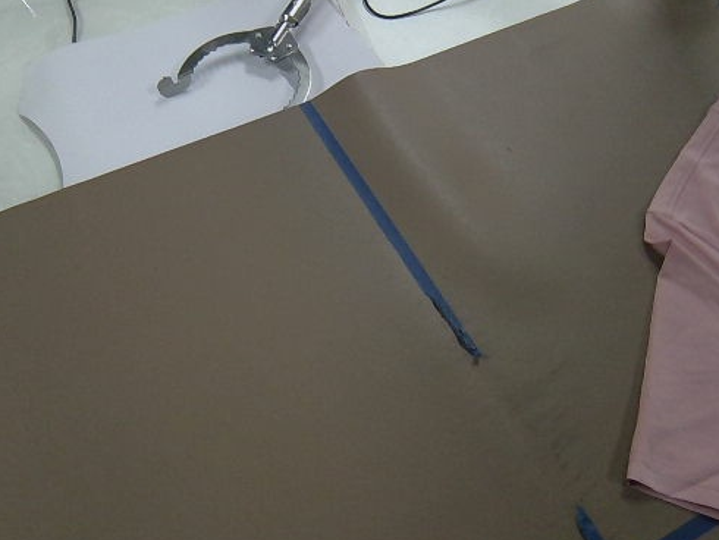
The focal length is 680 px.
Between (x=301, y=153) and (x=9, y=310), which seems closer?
(x=9, y=310)

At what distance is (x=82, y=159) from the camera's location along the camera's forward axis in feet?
2.084

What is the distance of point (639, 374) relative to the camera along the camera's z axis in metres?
0.441

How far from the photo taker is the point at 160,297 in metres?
0.453

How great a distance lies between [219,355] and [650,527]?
0.277 metres

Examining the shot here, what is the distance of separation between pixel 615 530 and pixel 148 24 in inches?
25.80

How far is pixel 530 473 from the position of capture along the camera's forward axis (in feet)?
1.323

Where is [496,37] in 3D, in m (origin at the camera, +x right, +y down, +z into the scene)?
(0.119, -0.201, 0.602)

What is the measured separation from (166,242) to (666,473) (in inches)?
13.96

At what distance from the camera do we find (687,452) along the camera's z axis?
1.357ft

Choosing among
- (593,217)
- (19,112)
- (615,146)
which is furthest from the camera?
(19,112)

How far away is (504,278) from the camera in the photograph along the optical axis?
0.474 meters

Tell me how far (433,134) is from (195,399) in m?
0.274

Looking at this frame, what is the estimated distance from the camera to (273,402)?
418mm

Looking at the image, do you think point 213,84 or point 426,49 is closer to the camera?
point 213,84

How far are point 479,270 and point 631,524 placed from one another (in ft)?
0.606

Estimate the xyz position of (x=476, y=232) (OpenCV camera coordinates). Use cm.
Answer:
(8.4, -2.7, 49.3)

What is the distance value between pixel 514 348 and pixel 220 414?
192 millimetres

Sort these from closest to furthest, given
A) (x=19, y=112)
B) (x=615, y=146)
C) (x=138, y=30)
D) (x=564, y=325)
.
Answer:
(x=564, y=325), (x=615, y=146), (x=19, y=112), (x=138, y=30)

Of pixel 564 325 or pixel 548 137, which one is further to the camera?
pixel 548 137

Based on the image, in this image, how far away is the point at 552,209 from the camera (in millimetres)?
507

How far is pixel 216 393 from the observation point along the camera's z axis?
419 millimetres

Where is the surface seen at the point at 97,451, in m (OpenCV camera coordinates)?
(-0.155, 0.107, 0.397)
